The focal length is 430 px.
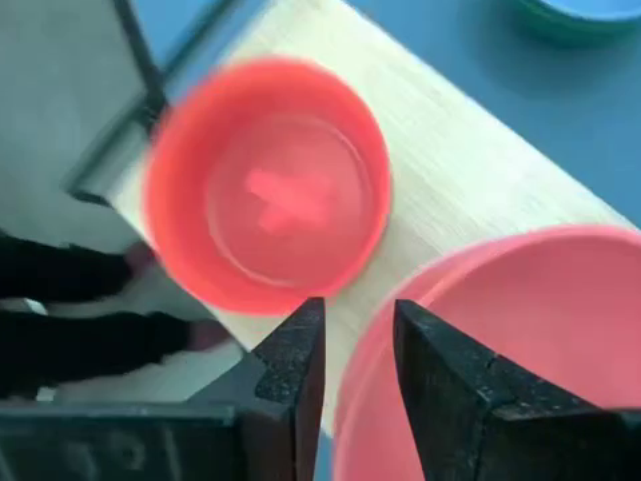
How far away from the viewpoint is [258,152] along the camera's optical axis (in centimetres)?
23.0

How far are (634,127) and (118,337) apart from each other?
3.311ft

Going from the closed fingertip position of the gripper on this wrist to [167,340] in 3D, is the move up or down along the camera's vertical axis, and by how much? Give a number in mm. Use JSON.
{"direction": "down", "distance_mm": 241}

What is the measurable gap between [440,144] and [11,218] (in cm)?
155.2

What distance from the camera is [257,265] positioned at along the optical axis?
0.750 feet

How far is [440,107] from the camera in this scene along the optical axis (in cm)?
23.0

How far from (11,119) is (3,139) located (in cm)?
7.1

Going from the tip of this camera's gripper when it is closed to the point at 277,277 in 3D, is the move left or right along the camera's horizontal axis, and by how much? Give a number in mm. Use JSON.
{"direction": "left", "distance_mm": 32}

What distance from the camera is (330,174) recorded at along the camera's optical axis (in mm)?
224

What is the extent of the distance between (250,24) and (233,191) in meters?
0.107

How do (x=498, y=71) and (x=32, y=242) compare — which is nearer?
(x=498, y=71)

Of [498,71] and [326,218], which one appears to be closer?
[326,218]

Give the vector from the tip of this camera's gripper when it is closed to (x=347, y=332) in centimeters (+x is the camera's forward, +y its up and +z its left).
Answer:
(12.3, -3.0, -0.5)

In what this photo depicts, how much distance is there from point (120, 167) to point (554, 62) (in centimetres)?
35.0

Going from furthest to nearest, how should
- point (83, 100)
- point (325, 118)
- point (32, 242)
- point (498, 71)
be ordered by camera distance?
1. point (83, 100)
2. point (32, 242)
3. point (498, 71)
4. point (325, 118)

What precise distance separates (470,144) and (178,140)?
14.8 centimetres

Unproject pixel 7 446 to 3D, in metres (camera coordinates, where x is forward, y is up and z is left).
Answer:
(0.035, -0.017, 0.026)

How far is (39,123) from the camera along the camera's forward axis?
1.374m

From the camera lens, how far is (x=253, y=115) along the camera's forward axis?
222 millimetres

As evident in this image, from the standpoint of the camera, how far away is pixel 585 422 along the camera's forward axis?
0.039 metres

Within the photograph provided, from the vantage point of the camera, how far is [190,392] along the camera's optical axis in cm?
123.1

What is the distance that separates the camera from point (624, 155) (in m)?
0.346

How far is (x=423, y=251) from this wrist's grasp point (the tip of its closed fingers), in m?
0.126

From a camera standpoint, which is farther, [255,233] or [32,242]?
[32,242]

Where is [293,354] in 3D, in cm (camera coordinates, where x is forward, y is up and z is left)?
(7.4, -2.0, 0.5)

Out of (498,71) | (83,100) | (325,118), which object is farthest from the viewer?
(83,100)

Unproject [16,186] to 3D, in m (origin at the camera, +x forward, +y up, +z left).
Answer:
(1.372, 0.174, 0.978)
